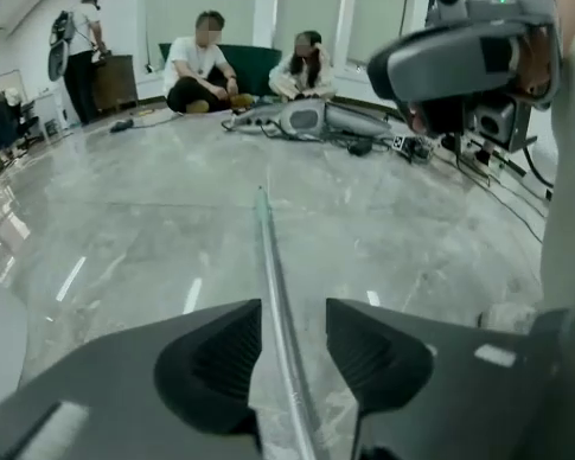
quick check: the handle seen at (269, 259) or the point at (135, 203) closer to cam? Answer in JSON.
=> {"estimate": "handle seen at (269, 259)"}
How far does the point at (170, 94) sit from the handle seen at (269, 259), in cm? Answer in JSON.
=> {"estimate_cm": 145.7}
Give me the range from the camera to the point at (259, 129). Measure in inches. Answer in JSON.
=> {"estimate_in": 27.1}
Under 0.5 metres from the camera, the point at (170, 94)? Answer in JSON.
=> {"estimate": false}
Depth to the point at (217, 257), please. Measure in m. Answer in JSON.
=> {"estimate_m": 0.268}
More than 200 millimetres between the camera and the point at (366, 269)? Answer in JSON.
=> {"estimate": true}
